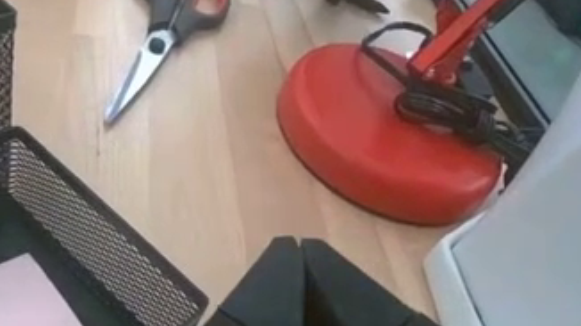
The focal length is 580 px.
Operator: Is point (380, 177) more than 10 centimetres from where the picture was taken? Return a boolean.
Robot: True
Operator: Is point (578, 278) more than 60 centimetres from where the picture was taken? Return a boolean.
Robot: False
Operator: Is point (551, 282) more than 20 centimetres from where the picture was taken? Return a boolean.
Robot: True
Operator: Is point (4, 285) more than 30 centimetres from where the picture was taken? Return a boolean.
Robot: False
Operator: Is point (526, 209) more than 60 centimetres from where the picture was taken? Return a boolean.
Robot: False
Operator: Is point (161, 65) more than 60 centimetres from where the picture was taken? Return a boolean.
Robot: False
